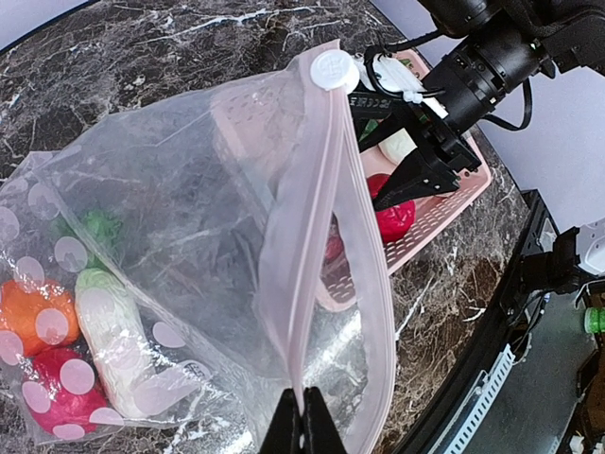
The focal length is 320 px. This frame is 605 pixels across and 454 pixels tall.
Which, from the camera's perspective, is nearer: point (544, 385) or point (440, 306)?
point (440, 306)

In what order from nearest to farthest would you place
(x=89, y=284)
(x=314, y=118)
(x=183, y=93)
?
(x=314, y=118) → (x=89, y=284) → (x=183, y=93)

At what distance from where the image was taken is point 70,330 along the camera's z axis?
0.19 m

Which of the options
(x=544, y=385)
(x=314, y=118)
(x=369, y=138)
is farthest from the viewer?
(x=544, y=385)

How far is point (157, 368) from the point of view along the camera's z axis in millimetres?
218

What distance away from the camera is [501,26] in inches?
6.75

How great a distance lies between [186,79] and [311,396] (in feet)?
1.18

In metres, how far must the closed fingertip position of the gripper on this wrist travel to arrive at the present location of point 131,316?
0.18

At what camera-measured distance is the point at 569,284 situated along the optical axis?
357 millimetres

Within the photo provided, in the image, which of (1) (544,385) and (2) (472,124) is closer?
(2) (472,124)

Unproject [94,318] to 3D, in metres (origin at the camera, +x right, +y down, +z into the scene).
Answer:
(-0.150, 0.067, 0.205)

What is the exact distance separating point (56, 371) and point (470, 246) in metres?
0.51

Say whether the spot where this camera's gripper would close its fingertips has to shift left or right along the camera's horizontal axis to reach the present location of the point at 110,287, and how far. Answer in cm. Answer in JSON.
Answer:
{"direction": "left", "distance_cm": 14.7}

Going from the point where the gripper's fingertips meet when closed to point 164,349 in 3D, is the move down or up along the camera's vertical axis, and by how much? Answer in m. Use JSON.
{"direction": "down", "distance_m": 0.040}

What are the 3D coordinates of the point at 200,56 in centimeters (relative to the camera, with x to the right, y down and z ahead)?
(-11.4, -21.1, 34.8)

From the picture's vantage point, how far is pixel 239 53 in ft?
1.21

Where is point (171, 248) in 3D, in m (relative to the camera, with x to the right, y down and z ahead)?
(-0.117, 0.019, 0.296)

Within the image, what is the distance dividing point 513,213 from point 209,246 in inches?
20.83

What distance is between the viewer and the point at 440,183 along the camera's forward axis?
0.796 feet

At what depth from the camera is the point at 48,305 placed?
0.628ft

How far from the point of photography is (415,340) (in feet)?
1.21

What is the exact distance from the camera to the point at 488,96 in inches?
7.88

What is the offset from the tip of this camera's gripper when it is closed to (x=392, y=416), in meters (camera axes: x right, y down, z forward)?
(0.117, 0.173, 0.242)

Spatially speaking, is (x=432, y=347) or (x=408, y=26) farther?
(x=408, y=26)

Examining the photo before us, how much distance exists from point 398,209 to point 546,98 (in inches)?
17.41

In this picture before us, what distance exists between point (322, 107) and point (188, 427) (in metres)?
0.30

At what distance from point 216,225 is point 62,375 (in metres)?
0.20
